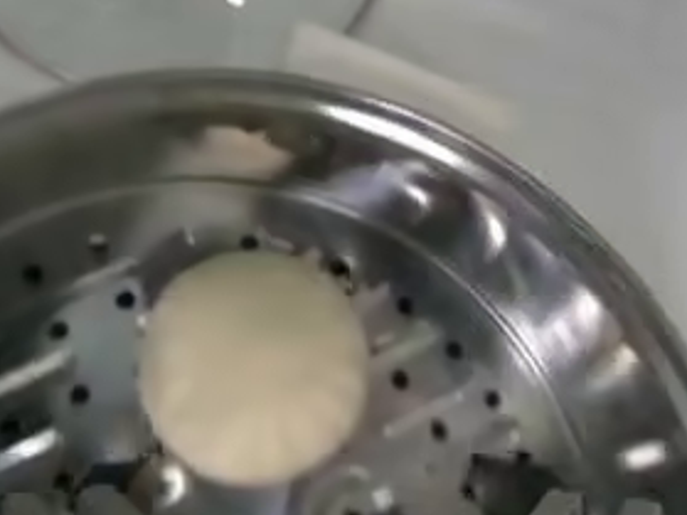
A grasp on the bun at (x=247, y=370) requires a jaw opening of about 7.1 cm.
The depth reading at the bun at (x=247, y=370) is 24.3 cm.
